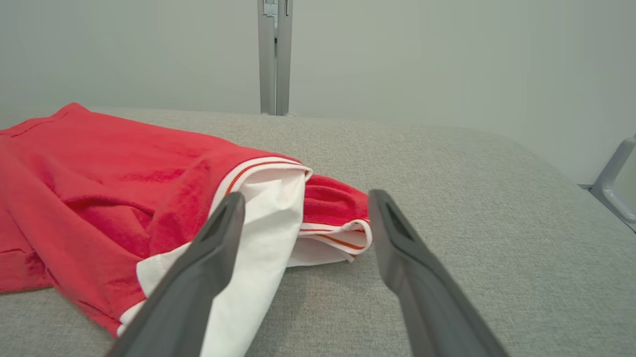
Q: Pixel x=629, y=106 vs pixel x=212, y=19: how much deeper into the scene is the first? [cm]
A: 16.2 cm.
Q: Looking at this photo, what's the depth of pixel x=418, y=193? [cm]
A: 32.2 cm.
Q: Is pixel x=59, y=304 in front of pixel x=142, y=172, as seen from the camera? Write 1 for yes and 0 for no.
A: 1
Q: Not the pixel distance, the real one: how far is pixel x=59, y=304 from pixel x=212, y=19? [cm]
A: 65.8 cm.
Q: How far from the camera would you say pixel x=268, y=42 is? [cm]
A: 70.8 cm.
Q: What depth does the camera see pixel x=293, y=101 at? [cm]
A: 79.7 cm.
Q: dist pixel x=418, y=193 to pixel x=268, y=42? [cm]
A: 55.3 cm.
